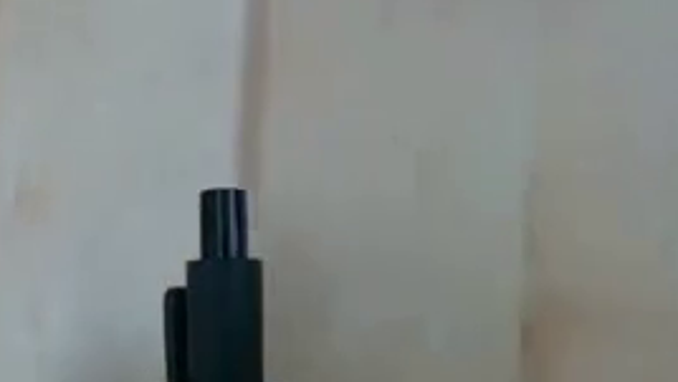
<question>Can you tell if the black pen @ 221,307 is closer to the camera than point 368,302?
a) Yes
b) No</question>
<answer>a</answer>
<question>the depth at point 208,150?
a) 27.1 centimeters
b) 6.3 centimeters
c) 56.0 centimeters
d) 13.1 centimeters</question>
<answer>d</answer>
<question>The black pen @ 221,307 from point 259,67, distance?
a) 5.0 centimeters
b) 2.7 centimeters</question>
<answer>a</answer>
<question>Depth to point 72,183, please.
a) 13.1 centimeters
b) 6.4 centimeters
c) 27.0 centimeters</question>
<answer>a</answer>
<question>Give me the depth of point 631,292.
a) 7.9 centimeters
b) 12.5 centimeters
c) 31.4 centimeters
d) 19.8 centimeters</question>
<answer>b</answer>
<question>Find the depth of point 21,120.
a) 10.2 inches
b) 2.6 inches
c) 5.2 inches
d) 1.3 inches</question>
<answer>c</answer>
